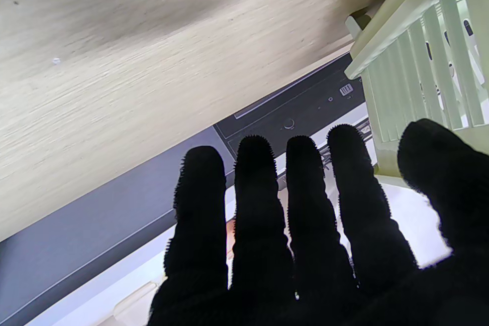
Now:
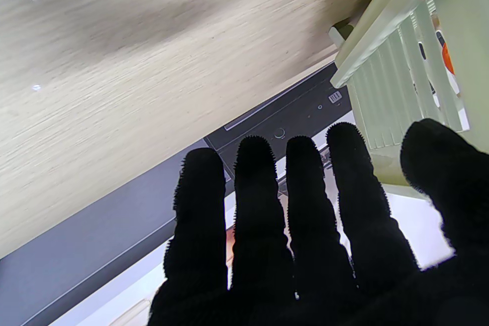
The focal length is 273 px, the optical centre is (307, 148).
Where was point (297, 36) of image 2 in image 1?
[315, 24]
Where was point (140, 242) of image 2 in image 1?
[148, 225]
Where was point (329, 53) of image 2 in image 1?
[345, 42]
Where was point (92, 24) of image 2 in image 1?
out of view
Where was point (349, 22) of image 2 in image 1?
[366, 12]
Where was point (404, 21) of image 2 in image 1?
[428, 9]
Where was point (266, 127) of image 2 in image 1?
[276, 117]
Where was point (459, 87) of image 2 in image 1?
[484, 78]
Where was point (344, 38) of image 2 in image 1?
[361, 28]
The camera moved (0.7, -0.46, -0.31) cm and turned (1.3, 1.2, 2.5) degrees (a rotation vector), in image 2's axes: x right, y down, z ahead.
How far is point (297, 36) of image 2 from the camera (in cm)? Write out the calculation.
Same point in image 1: (315, 24)
Lens distortion: small
With the camera's turn undone = (315, 24) rotated by (-1.3, -1.2, -2.5) degrees = (304, 31)
Shift in x = 304 - 297 = 7 px, too small to triangulate
Estimated depth ≈ 31.1 cm
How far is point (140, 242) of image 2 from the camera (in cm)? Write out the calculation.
Same point in image 1: (148, 225)
Lens distortion: small
With the camera's turn undone = (148, 225) rotated by (-1.3, -1.2, -2.5) degrees = (143, 240)
Shift in x = 143 - 140 = 3 px, too small to triangulate
Estimated depth ≈ 55.7 cm
